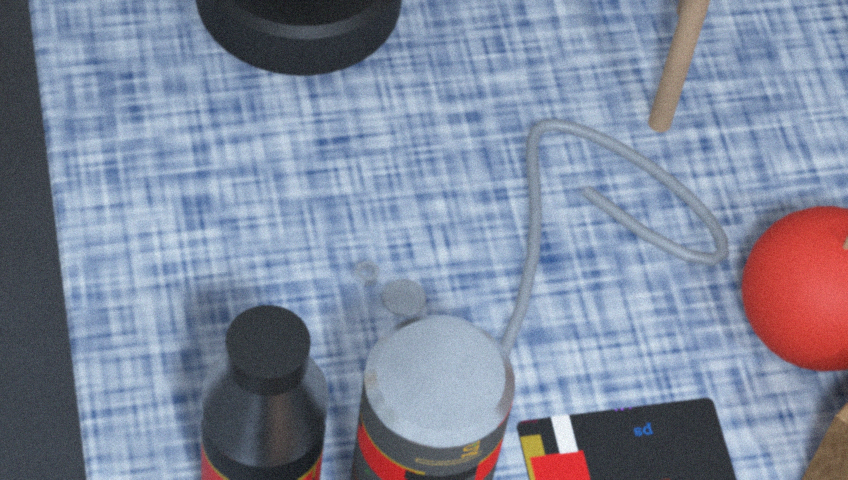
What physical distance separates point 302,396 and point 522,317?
170mm

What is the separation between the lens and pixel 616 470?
2.837ft

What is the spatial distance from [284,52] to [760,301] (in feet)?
0.80

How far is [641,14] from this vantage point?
1002 millimetres

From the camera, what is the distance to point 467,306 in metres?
0.90

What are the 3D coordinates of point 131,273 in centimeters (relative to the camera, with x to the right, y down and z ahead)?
(-12.5, 1.4, 89.7)

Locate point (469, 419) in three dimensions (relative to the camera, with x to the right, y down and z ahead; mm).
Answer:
(16, 62, 720)

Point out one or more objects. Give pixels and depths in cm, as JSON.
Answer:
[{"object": "bottle", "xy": [264, 402], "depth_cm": 74.4}]

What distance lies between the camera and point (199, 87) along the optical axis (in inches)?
37.58

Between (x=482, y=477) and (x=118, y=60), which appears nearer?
(x=482, y=477)

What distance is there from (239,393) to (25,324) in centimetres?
118.7

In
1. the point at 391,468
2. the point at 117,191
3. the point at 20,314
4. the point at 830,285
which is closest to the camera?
the point at 391,468

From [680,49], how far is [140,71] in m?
0.24

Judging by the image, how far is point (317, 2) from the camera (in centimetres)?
94.3

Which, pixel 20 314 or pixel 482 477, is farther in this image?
pixel 20 314

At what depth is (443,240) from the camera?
92.1 centimetres

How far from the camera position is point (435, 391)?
0.72 m

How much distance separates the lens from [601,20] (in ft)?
3.27
